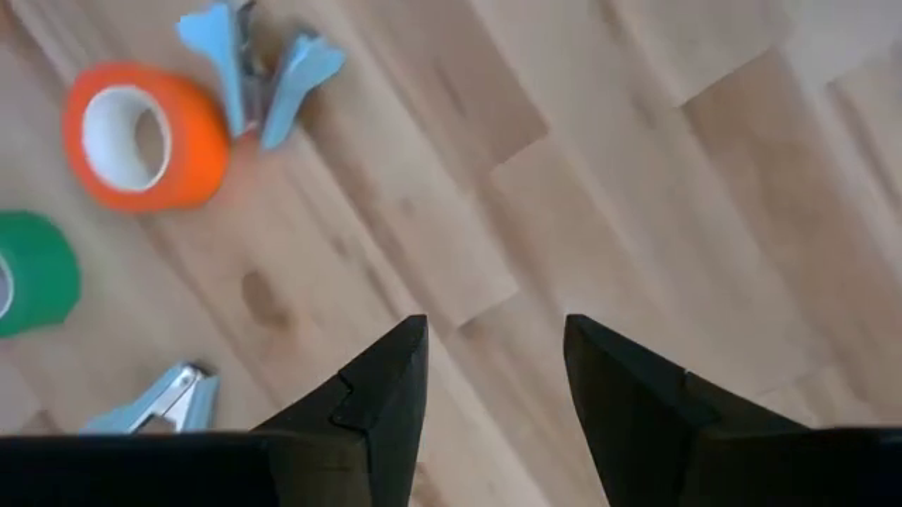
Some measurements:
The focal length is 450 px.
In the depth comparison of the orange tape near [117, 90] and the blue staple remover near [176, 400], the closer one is the orange tape.
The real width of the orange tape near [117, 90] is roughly 7 cm.
